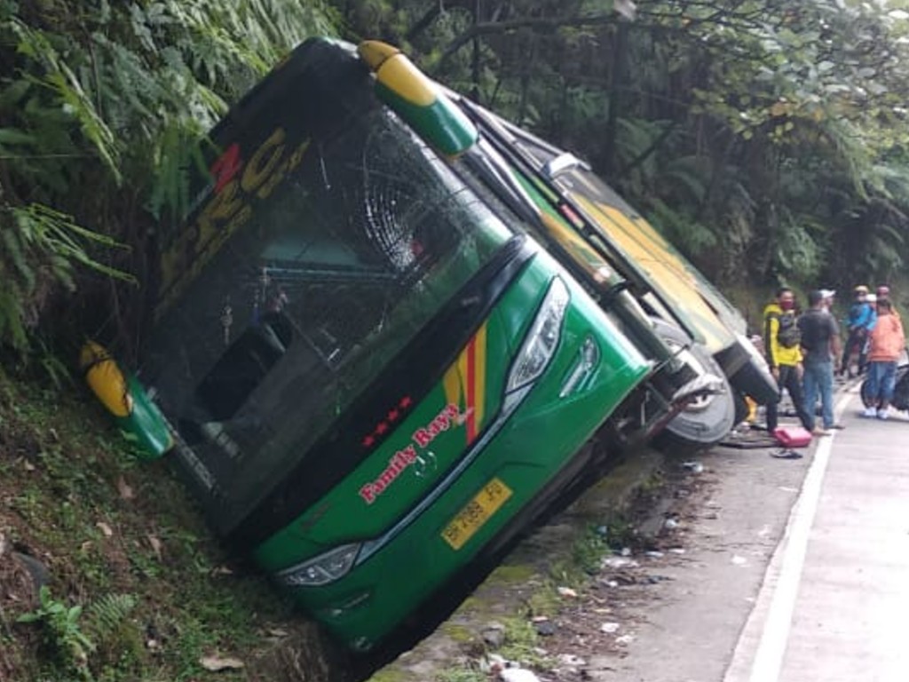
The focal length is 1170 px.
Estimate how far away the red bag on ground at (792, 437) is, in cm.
1089.8
